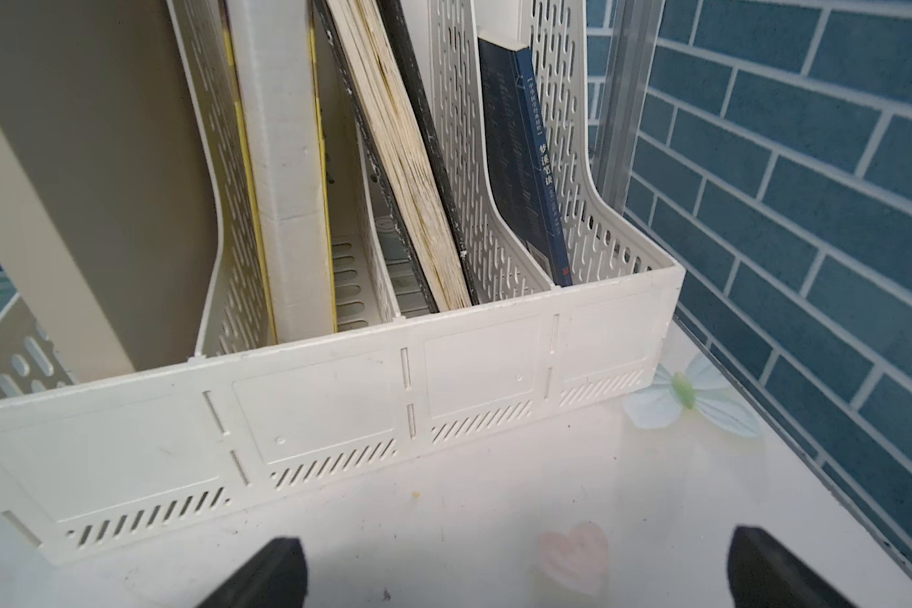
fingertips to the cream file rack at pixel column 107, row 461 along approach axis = 7 centimeters
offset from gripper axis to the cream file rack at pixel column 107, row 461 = 17 centimeters to the left, then 5 centimeters down
